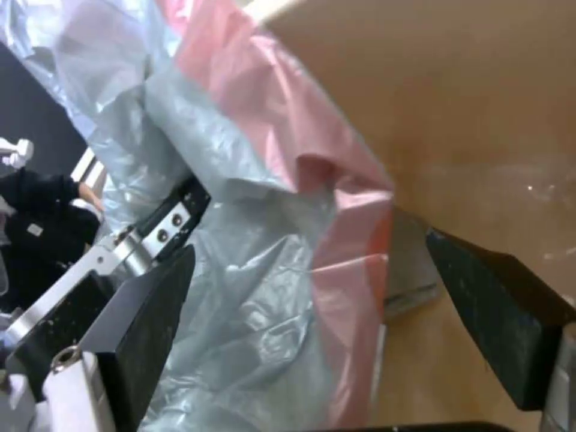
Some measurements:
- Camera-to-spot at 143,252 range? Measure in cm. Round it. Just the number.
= 16
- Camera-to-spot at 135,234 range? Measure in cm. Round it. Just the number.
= 16
